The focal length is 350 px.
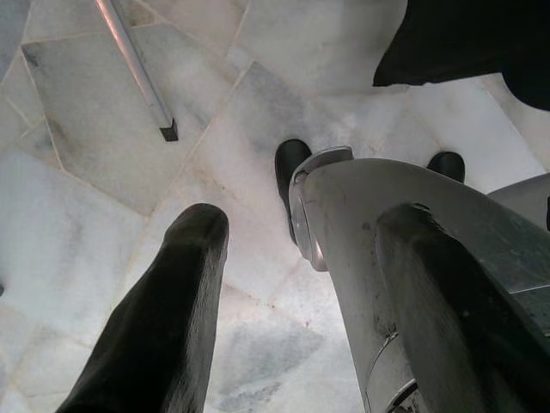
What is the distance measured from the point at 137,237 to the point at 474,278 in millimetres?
582

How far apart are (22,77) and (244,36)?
1.143ft

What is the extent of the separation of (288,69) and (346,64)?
96mm

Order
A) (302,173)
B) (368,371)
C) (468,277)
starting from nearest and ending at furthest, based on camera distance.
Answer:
(468,277) → (368,371) → (302,173)

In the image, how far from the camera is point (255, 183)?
56.9cm

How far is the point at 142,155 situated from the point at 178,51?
17.0 centimetres

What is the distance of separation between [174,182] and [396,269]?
0.518 metres

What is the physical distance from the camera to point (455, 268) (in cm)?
6.9

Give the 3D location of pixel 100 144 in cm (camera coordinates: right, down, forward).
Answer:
(-28.0, -10.3, 55.4)

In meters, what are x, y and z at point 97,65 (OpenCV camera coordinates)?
(-0.273, -0.221, 0.530)

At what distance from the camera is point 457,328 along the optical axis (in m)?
0.062

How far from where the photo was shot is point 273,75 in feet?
1.766

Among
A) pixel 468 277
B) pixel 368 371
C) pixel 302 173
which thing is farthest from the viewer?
pixel 302 173

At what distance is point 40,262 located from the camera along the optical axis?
58.6cm

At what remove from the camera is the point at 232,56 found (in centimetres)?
52.6

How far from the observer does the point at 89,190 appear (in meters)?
0.567

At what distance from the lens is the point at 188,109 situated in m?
0.546

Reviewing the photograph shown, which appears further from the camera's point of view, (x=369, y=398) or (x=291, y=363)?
(x=291, y=363)

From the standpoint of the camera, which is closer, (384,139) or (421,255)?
(421,255)

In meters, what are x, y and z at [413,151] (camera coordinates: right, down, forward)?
(0.231, -0.095, 0.574)

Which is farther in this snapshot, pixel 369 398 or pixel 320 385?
pixel 320 385

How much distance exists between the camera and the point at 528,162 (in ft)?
1.900

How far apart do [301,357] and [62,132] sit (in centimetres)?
55.1
